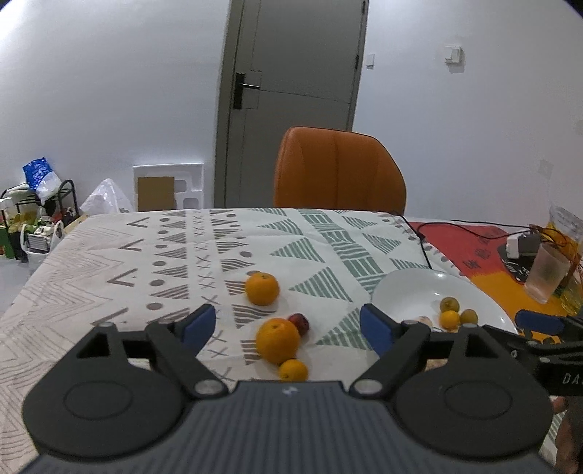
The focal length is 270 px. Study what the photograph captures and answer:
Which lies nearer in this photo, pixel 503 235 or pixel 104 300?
pixel 104 300

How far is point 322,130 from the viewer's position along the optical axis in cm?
81.8

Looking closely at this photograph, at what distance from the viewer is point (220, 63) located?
4.242 ft

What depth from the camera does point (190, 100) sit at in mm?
1363

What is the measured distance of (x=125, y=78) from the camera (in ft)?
3.810

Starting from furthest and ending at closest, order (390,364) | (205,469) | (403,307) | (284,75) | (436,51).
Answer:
1. (284,75)
2. (436,51)
3. (403,307)
4. (390,364)
5. (205,469)

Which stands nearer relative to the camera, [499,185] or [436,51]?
[499,185]

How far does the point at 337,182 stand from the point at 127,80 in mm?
1384

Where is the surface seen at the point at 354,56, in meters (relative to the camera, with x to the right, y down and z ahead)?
(0.439, -1.241, 1.451)

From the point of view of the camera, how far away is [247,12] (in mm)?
1158

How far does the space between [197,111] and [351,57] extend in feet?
3.450

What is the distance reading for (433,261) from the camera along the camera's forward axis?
1.405 feet

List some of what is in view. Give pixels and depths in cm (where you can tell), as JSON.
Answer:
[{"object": "large orange", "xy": [277, 341], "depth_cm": 22.5}, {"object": "little orange", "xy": [293, 369], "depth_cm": 20.9}, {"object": "small red fruit", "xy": [299, 324]}, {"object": "orange chair", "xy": [338, 171], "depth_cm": 84.2}, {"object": "frosted glass", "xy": [547, 274]}]

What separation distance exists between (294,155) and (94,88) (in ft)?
4.697

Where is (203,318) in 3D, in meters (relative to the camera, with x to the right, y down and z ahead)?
(-0.041, 0.036, 0.122)

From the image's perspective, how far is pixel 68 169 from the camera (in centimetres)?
128.7

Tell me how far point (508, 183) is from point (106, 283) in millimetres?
1097

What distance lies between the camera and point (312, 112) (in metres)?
1.590
